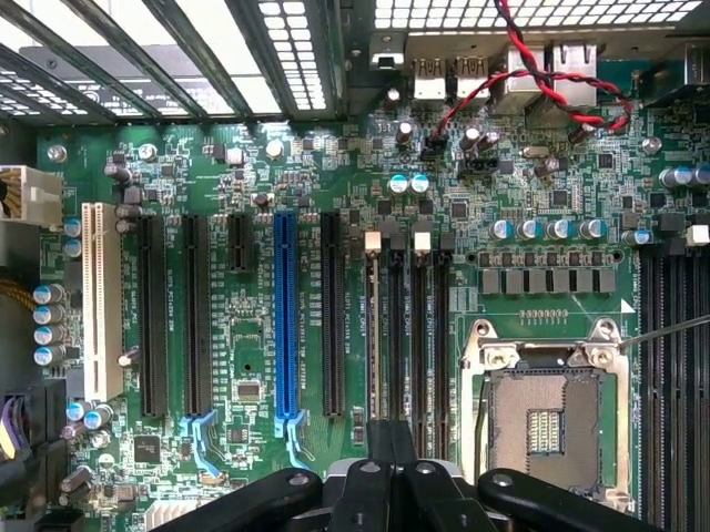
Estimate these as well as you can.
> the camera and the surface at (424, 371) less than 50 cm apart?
yes
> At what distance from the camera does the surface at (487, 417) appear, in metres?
0.197 m
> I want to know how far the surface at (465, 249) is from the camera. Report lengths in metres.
0.198 m
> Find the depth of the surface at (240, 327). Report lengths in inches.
7.9 in
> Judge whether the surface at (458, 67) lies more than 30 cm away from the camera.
no
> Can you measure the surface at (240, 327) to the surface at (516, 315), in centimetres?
12.6 cm
